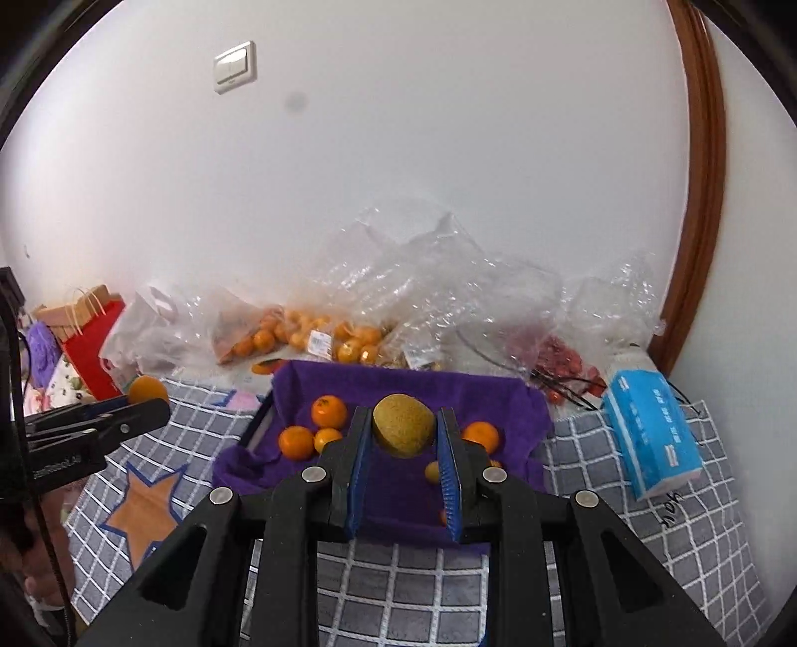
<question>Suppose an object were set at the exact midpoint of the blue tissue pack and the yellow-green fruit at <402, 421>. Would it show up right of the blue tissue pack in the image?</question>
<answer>no</answer>
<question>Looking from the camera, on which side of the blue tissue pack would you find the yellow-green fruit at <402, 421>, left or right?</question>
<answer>left</answer>
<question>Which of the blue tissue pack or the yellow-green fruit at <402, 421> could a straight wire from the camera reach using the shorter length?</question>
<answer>the yellow-green fruit</answer>
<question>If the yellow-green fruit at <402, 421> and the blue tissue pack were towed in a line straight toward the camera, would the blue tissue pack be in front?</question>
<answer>no</answer>
